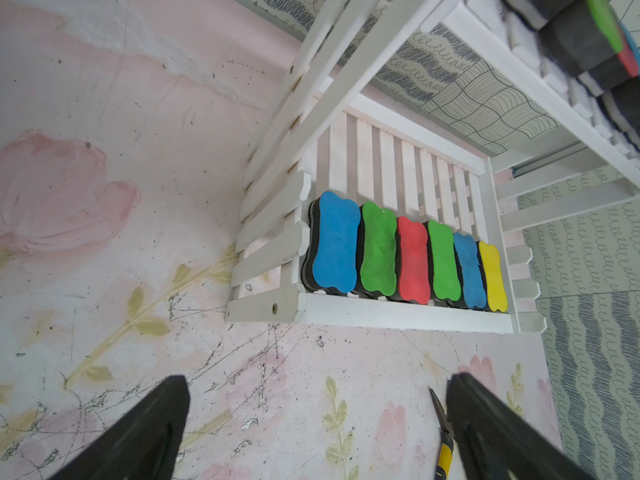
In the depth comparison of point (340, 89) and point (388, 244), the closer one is point (340, 89).
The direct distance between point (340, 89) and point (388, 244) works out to 12.3cm.
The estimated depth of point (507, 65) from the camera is 12.7cm.
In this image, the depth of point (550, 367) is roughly 66.4cm.
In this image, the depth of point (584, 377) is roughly 60.9cm.
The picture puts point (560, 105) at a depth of 15.0cm.
